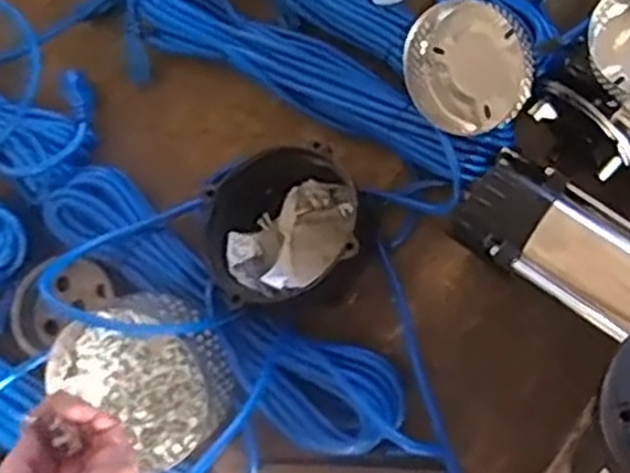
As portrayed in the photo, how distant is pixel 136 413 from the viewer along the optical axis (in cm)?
75.5

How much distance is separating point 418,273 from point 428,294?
0.020m

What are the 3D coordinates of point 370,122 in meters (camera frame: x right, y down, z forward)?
(0.051, -0.099, 0.718)

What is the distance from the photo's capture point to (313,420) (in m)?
0.697

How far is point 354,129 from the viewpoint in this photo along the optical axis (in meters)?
0.732

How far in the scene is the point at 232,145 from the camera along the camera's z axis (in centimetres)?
76.0

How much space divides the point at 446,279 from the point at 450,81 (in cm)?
17.3

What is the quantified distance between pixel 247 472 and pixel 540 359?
0.856ft

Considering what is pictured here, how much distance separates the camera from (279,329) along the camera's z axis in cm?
71.5

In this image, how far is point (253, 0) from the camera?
2.701ft

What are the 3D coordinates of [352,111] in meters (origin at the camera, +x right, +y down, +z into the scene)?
(0.036, -0.110, 0.727)

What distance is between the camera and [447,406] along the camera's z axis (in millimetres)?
698

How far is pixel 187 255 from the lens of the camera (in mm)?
762

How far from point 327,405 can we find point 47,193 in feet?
1.007

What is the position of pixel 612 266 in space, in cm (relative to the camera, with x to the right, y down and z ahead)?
(22.9, 2.6, 60.2)

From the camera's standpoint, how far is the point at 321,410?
0.694 meters

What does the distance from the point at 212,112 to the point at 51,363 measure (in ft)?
0.789

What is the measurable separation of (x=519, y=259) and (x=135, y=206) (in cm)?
34.8
